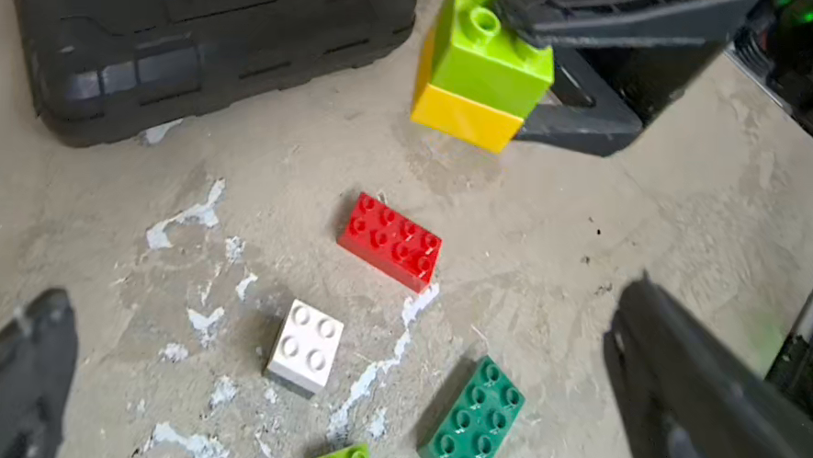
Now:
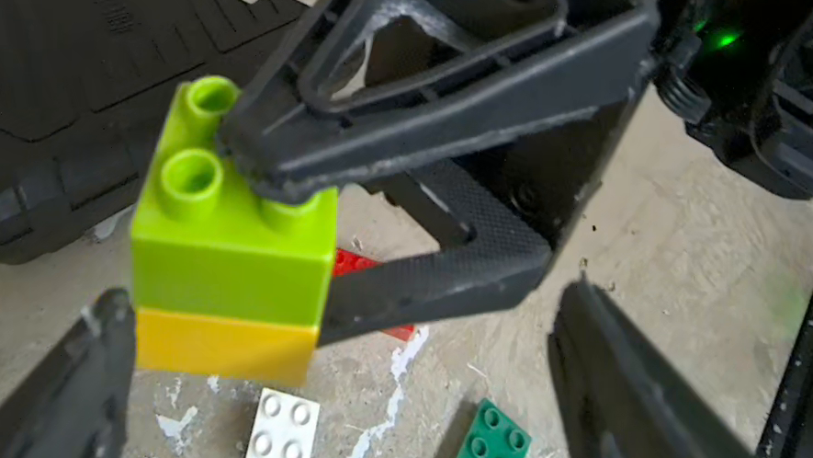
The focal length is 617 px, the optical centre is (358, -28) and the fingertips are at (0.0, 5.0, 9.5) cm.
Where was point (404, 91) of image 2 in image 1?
[601, 3]
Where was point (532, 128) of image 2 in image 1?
[664, 42]
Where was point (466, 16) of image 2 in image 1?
out of view
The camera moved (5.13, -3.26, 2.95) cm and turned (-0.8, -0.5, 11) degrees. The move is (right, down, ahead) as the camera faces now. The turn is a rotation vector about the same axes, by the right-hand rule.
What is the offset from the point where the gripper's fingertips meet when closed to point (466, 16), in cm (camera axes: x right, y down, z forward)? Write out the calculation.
Same point in image 1: out of view, so can't triangulate
Estimated depth ≈ 13.5 cm
Right of the camera = (x − centre x) × depth / focal length = (466 − 358) × 13.5 / 617 = 2.4 cm
Down from the camera = (y − centre y) × depth / focal length = (16 − (-28)) × 13.5 / 617 = 1.0 cm
From the fingertips = (right, down, depth) − fingertips = (2.4, 1.0, 13.5) − (0.0, 5.0, 9.5) = (2.4, -4.0, 4.0) cm
Would closing now pinch that exact spot? no
